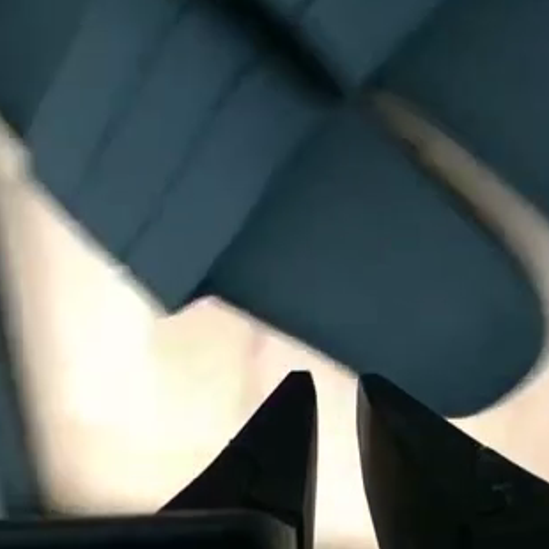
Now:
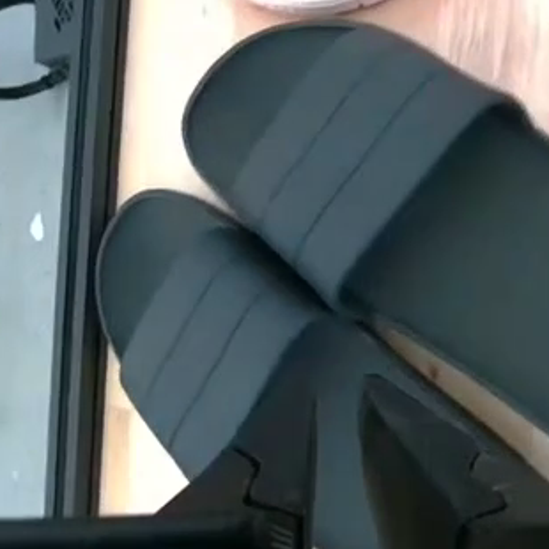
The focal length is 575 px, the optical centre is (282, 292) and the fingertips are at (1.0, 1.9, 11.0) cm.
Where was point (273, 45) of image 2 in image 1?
out of view
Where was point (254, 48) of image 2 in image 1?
out of view
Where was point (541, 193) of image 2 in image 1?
out of view
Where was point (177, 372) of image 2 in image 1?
[120, 174]
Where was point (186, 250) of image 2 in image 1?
out of view
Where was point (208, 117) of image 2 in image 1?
out of view
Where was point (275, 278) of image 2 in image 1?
[261, 48]
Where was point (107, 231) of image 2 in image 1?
out of view
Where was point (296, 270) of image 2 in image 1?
[291, 30]
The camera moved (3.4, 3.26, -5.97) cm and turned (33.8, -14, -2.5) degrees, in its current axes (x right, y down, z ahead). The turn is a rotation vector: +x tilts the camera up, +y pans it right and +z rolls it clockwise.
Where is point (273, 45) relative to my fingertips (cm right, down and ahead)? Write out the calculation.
Same point in image 1: out of view, so can't triangulate
Depth ~ 23.7 cm
Right of the camera = (x - centre x) * depth / focal length = (273 - 282) * 23.7 / 575 = -0.4 cm
Down from the camera = (y - centre y) * depth / focal length = (45 - 292) * 23.7 / 575 = -10.2 cm
Offset = (right, down, depth) - fingertips = (-0.4, -10.2, 23.7) - (1.0, 1.9, 11.0) = (-1.4, -12.1, 12.7) cm
If I closed now, would that point be between the fingertips? no
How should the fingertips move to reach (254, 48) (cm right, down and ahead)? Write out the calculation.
Same point in image 1: out of view, so can't triangulate
Depth ~ 23.9 cm
Right of the camera = (x - centre x) * depth / focal length = (254 - 282) * 23.9 / 575 = -1.2 cm
Down from the camera = (y - centre y) * depth / focal length = (48 - 292) * 23.9 / 575 = -10.1 cm
Offset = (right, down, depth) - fingertips = (-1.2, -10.1, 23.9) - (1.0, 1.9, 11.0) = (-2.2, -12.0, 12.9) cm
If I closed now, would that point be between the fingertips? no
